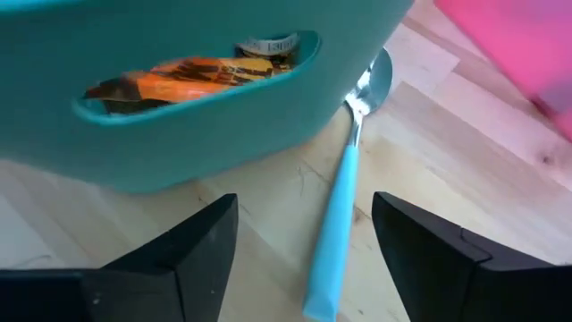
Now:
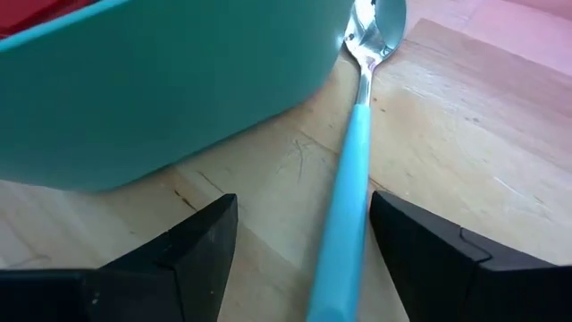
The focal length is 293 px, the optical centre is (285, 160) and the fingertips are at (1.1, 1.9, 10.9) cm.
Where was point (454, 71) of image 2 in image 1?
[421, 128]
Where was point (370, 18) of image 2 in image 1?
[365, 82]
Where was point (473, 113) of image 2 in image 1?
[430, 162]
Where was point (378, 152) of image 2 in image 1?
[361, 183]
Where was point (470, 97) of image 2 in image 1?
[430, 150]
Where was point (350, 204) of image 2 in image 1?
[341, 217]
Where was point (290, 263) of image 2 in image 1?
[290, 264]
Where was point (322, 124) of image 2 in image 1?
[320, 158]
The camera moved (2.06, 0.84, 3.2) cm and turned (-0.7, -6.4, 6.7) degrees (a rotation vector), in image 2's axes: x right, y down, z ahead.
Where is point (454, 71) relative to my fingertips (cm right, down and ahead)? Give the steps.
Match in image 1: (421, 128)
Lens distortion: small
Without the rotation = (421, 128) rotated by (0.7, 6.4, -6.7) degrees = (458, 104)
Shift in y = 104 - 71 = 33 px
Pixels from centre = 104 - 160 = -56 px
Depth = (focal length × move down - pixels from centre × move ahead) / shift = (293 × 0.84 - (-56) × 3.2) / 33 = (246.12 - (-179.2)) / 33 = 425.32 / 33 = 12.9 cm
Right of the camera = (x - centre x) × depth / focal length = (454 - 285) × 12.9 / 293 = 7.4 cm
Down from the camera = (y - centre y) × depth / focal length = (71 - 160) × 12.9 / 293 = -3.9 cm
From the fingertips = (right, down, depth) - fingertips = (7.4, -3.9, 12.9) - (1.1, 1.9, 10.9) = (6.3, -5.8, 2.0) cm
Between the fingers? no
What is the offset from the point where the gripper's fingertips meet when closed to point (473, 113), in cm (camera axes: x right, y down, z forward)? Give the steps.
Match in image 1: (430, 162)
Lens distortion: small
Without the rotation = (430, 162) rotated by (0.7, 6.4, -6.7) degrees = (472, 138)
Shift in y = 138 - 113 = 25 px
Pixels from centre = 138 - 160 = -22 px
Depth = (focal length × move down - pixels from centre × move ahead) / shift = (293 × 0.84 - (-22) × 3.2) / 25 = (246.12 - (-70.4)) / 25 = 316.52 / 25 = 12.7 cm
Right of the camera = (x - centre x) × depth / focal length = (473 - 285) × 12.7 / 293 = 8.1 cm
Down from the camera = (y - centre y) × depth / focal length = (113 - 160) × 12.7 / 293 = -2.0 cm
From the fingertips = (right, down, depth) - fingertips = (8.1, -2.0, 12.7) - (1.1, 1.9, 10.9) = (7.0, -3.9, 1.8) cm
Between the fingers? no
